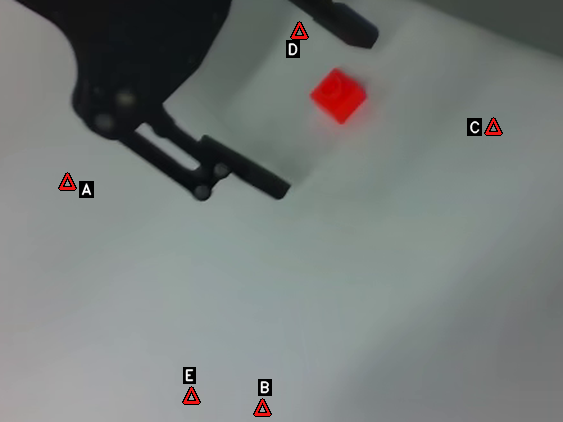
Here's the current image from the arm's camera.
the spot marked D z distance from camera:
336 mm
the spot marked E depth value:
298 mm
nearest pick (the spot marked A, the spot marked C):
the spot marked C
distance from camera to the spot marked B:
284 mm
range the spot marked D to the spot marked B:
159 mm
